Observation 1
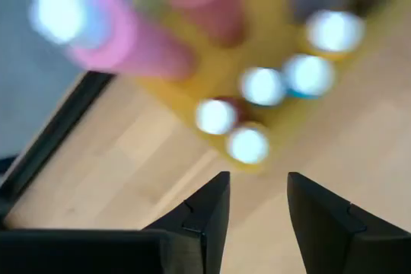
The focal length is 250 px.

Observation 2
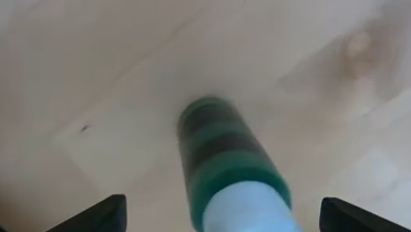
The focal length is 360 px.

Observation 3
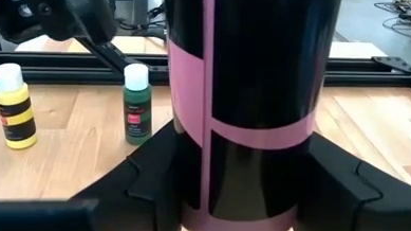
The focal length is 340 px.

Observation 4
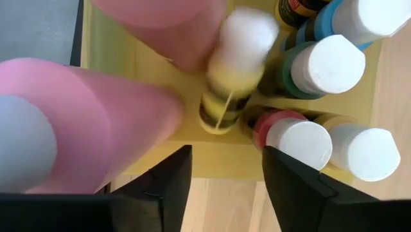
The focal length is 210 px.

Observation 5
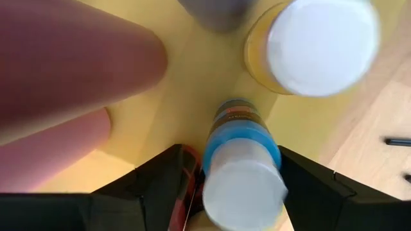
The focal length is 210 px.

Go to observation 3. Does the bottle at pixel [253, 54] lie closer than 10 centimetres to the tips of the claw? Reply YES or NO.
YES
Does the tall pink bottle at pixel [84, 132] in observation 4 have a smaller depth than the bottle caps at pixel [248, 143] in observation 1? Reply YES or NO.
YES
